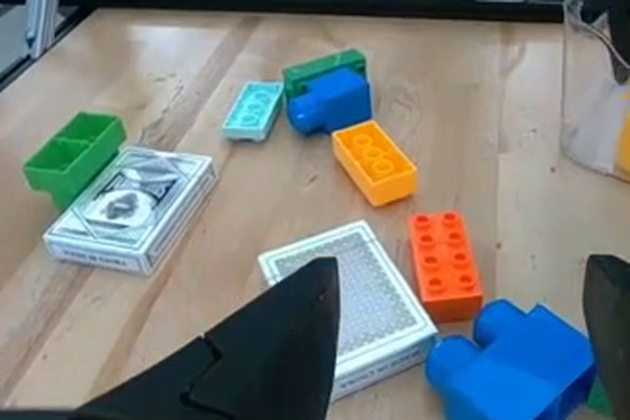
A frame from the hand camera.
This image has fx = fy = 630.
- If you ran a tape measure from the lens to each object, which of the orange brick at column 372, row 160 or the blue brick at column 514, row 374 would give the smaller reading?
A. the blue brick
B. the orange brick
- A
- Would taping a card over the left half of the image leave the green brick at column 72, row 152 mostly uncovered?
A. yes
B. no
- B
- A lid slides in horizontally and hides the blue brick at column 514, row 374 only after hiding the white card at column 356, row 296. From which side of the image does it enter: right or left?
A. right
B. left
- B
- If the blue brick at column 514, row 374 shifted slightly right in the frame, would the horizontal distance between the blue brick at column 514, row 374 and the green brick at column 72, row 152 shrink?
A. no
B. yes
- A
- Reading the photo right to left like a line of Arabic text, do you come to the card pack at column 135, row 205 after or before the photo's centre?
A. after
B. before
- A
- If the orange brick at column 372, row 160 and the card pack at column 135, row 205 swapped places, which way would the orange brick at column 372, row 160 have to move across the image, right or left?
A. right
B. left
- B
